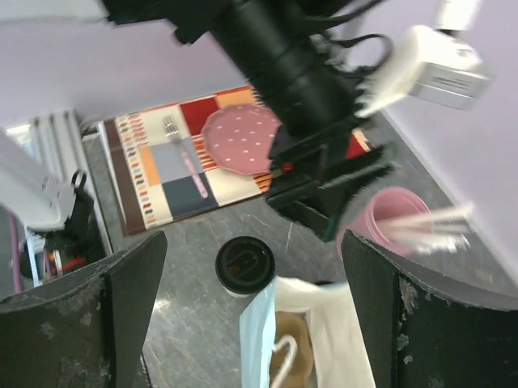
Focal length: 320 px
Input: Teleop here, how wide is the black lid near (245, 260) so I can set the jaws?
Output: 0.087 meters, roughly.
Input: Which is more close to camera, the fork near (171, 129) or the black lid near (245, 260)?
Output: The black lid, it seems.
